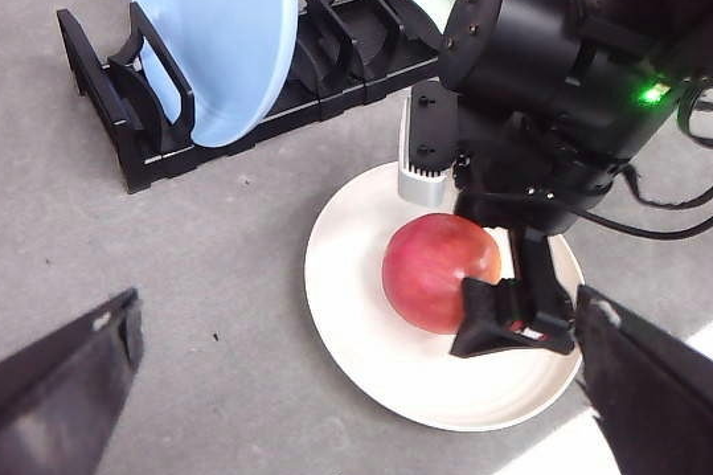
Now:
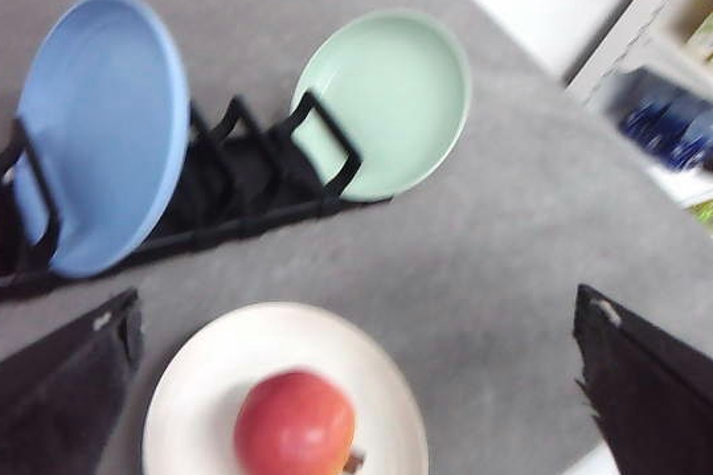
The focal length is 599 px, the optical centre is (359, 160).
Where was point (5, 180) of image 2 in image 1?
[135, 68]
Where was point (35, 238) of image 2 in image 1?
[172, 118]
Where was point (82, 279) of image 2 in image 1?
[222, 152]
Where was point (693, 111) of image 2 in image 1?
out of view
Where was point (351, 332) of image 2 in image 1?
hidden
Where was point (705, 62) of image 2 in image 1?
out of view
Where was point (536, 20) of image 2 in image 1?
out of view
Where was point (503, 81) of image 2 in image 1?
out of view
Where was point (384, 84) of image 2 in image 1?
out of view
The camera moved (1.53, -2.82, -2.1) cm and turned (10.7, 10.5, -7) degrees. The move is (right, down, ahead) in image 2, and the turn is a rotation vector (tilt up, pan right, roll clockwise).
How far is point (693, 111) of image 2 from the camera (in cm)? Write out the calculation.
In image 1: out of view, so can't triangulate
Depth by eye: about 171.6 cm
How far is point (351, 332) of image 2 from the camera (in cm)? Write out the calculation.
In image 1: hidden, so can't triangulate
Depth by eye: about 50.8 cm
